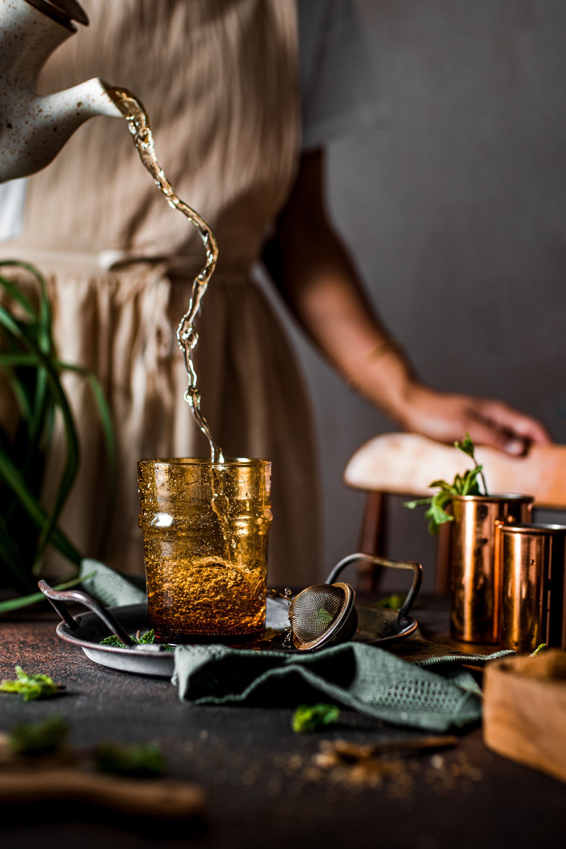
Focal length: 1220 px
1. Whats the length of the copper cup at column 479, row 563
9.5cm
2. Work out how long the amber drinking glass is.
10.6cm
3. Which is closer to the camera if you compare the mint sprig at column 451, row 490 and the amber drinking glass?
The amber drinking glass
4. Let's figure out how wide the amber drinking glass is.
7.1cm
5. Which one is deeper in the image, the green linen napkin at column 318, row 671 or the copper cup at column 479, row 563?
The copper cup
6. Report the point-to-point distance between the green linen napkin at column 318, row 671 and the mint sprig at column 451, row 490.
21.2cm
